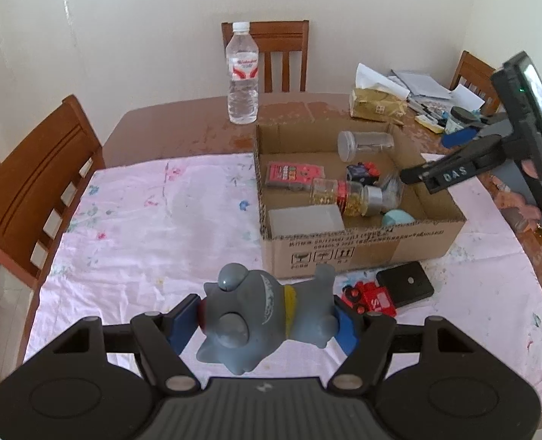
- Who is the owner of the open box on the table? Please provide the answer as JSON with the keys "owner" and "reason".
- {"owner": null, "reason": "Ownership cannot be determined from the photograph."}
- At what distance from the camera does the spot seen at (370, 300) appear? Answer in centimetres.
- 27.6 centimetres
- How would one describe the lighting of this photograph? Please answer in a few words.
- Bright and fairly even.
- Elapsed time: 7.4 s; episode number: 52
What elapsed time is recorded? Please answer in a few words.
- 7.4 s
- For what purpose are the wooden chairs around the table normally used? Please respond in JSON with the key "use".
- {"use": "sitting"}
